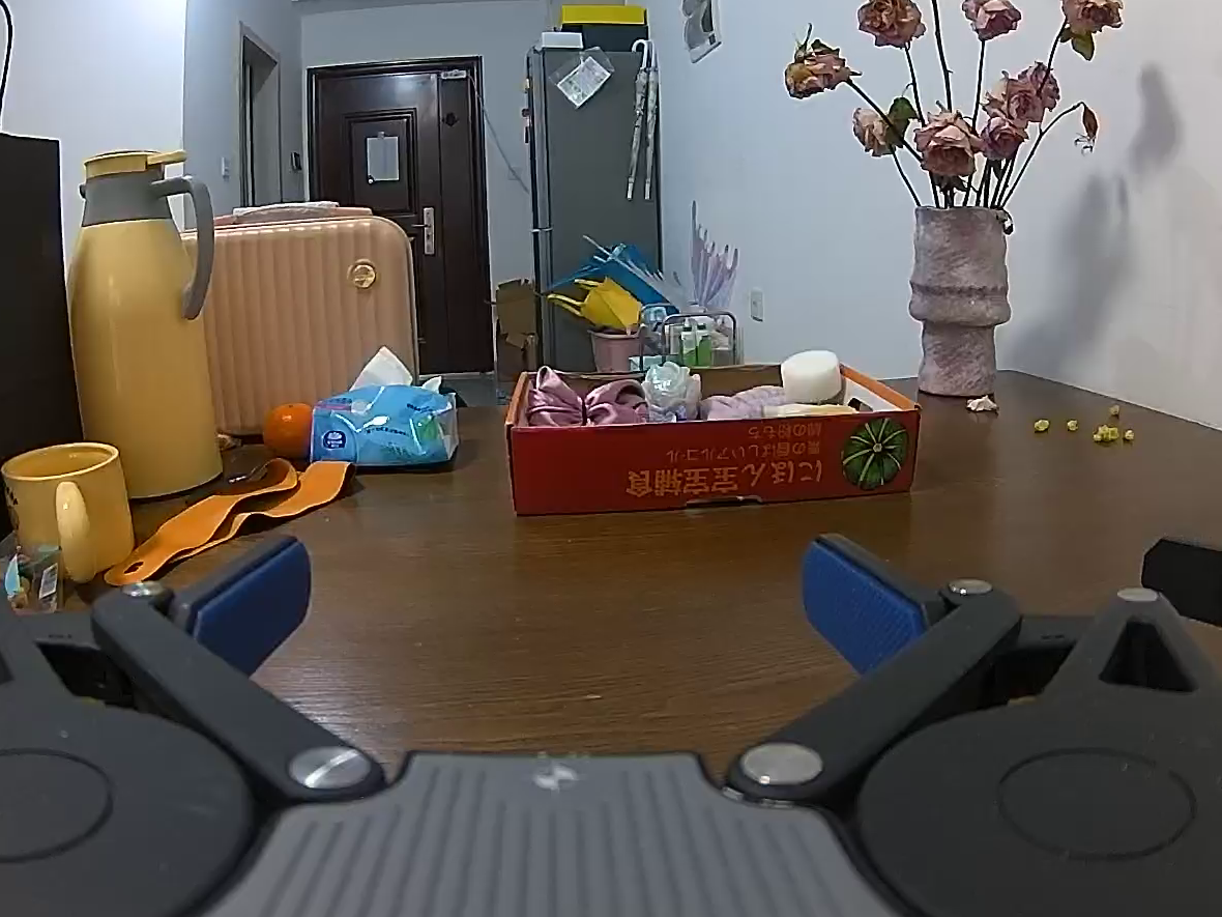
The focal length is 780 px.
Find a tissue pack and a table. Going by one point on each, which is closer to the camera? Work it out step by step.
Tissue pack: at (384, 426), depth ≈ 69.1 cm
Table: at (584, 625), depth ≈ 40.7 cm
Comparison: 40.7 < 69.1
Answer: table
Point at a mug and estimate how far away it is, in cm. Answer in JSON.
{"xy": [66, 495], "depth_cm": 41.7}
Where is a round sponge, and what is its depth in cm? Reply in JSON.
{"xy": [812, 374], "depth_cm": 71.2}
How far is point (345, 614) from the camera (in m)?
0.42
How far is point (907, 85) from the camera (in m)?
1.29
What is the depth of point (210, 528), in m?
0.53
